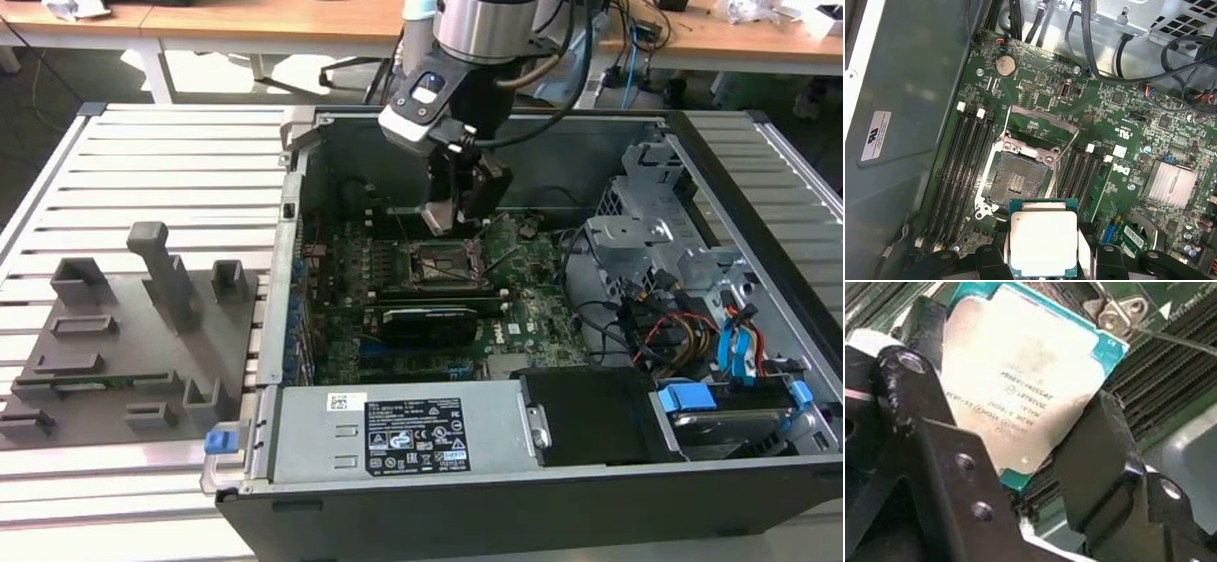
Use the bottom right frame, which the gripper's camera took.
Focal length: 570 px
- Quick one: the cpu at x=1027, y=379 nearer the lens than point x=1135, y=401? Reply YES or NO.
- YES
- Quick one: point x=1143, y=542 nearer the lens than point x=1141, y=375? Reply YES or NO.
- YES
- Quick one: point x=1002, y=411 nearer the lens than point x=886, y=483? Reply YES or NO.
- NO
